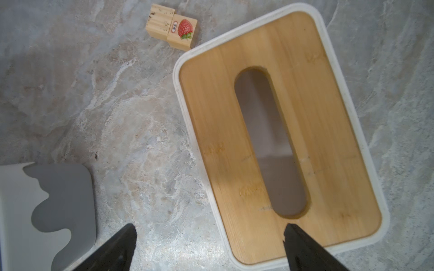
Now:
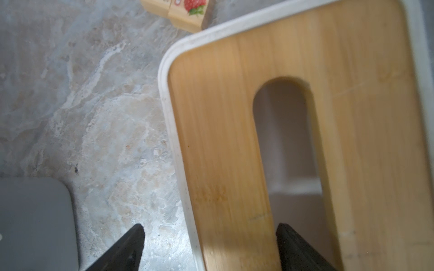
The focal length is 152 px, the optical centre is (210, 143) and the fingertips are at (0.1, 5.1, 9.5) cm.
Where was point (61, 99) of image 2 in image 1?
[86, 102]
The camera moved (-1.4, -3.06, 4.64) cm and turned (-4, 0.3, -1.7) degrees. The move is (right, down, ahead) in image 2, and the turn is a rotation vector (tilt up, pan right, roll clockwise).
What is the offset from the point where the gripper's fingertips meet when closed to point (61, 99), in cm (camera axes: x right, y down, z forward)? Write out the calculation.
Match in image 1: (86, 102)
Lens distortion: small
Corrected for the turn = (86, 102) rotated by (4, -0.3, 1.7) degrees = (83, 86)
Disparity in x = 83 - 61 = 22 px
Pixels from centre = 83 - 210 = -127 px
Depth = (focal length · move right - pixels from centre · move ahead) / disparity = (152 · (-1.4) - (-127) · 4.64) / 22 = (-212.8 - (-589.28)) / 22 = 376.48 / 22 = 17.1 cm
Right of the camera ≈ -16.7 cm
Down from the camera ≈ -4.7 cm
Offset = (right, down, depth) - fingertips = (-16.7, -4.7, 17.1) - (0.1, 5.1, 9.5) = (-16.8, -9.8, 7.6) cm
Is that point where the fingertips would close? no
